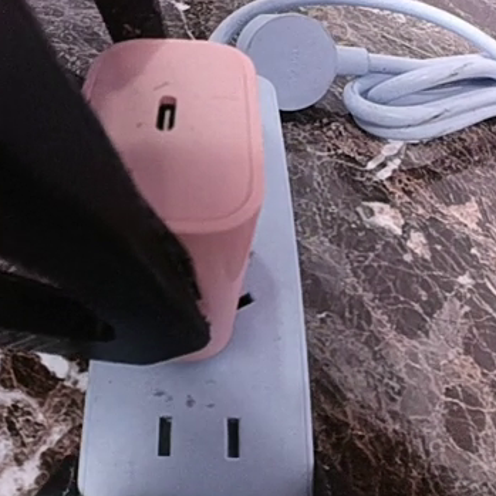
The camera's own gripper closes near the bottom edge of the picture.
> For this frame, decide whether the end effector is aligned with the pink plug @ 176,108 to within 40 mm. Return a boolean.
false
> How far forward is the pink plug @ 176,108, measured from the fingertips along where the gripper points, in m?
approx. 0.009 m
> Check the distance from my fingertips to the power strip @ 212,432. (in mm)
approx. 17 mm
